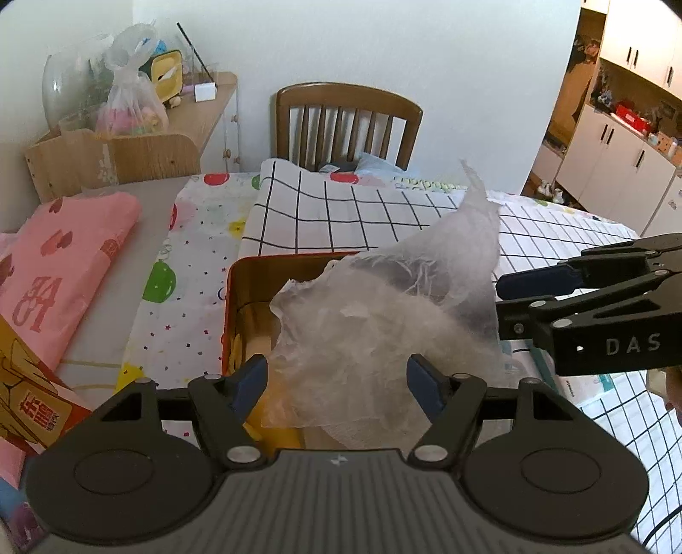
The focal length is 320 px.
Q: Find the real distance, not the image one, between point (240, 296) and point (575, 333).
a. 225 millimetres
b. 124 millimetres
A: a.
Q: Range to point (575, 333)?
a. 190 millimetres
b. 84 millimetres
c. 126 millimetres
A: b.
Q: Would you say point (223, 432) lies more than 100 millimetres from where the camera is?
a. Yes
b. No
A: b.
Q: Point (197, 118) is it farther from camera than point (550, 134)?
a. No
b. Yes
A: a.
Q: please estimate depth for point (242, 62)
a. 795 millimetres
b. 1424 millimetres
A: a.
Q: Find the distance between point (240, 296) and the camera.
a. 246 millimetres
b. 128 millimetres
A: a.
